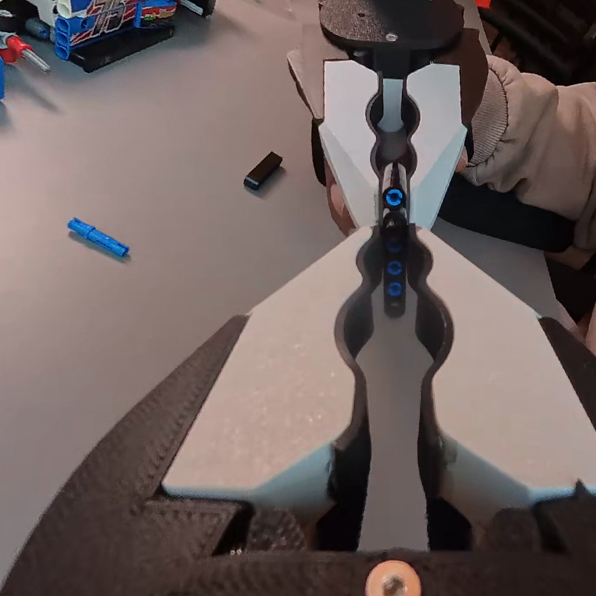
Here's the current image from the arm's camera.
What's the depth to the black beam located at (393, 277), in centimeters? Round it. 14 centimeters
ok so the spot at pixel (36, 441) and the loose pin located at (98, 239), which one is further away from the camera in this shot the loose pin located at (98, 239)
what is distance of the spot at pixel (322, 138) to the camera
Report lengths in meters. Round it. 0.20 meters
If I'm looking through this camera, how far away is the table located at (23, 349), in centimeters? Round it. 18 centimeters
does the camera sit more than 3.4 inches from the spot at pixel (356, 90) yep
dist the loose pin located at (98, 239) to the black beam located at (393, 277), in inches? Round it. 5 inches
